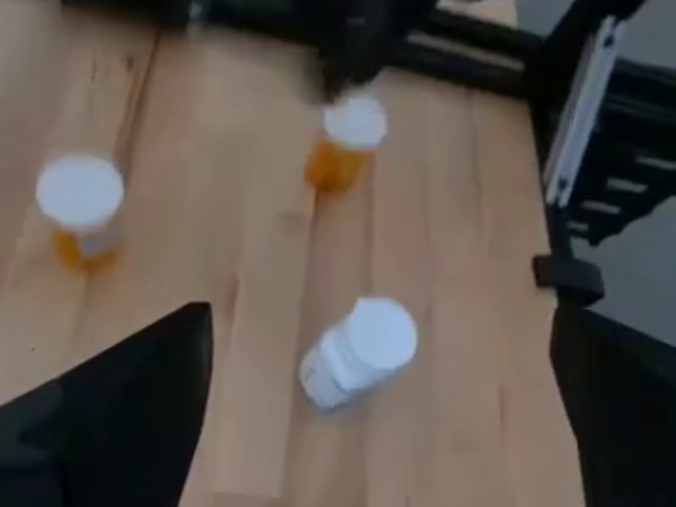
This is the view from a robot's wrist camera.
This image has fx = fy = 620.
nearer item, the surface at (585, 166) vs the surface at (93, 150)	the surface at (93, 150)
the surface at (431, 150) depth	19.9 in
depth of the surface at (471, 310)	17.6 in
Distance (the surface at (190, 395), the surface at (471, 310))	14.7 in
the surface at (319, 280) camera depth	16.6 in
